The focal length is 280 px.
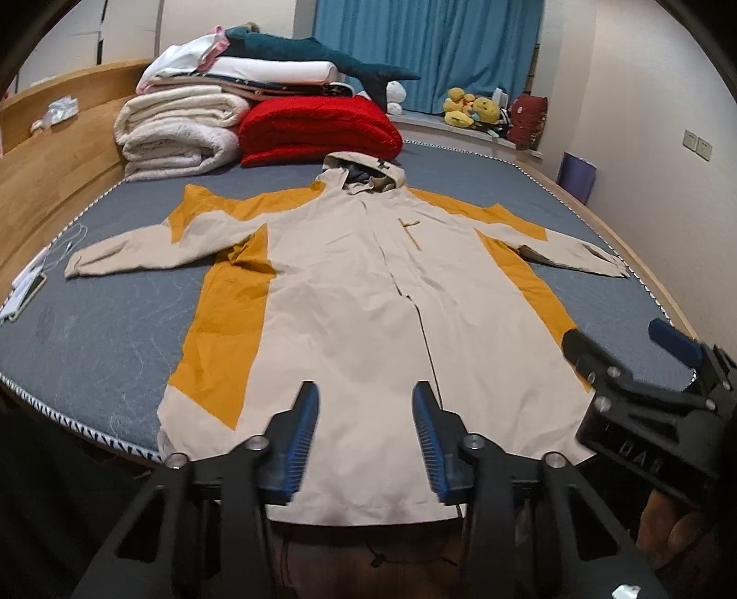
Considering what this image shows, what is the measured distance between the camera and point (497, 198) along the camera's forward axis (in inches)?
33.23

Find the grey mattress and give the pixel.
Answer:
(92, 332)

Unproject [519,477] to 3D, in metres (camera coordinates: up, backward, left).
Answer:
(-0.046, -0.062, -0.043)

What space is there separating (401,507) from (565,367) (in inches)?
12.17

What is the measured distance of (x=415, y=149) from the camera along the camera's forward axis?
119.8 centimetres

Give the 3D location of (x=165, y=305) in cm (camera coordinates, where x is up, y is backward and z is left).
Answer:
(1.0, -36.3, 31.7)

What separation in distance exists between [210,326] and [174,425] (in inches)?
5.94

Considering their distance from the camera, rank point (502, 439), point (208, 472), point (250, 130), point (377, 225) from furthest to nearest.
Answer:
1. point (250, 130)
2. point (377, 225)
3. point (502, 439)
4. point (208, 472)

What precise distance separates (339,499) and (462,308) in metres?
0.30

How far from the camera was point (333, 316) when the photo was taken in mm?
352

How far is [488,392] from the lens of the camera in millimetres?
303

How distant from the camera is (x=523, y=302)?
433 millimetres

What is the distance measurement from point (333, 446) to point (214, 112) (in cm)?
109.1

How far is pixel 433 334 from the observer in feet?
1.14

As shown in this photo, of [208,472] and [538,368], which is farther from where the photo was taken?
[538,368]

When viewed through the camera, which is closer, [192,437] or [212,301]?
[192,437]

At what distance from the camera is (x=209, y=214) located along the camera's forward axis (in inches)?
17.81

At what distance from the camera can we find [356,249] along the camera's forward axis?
0.49 metres
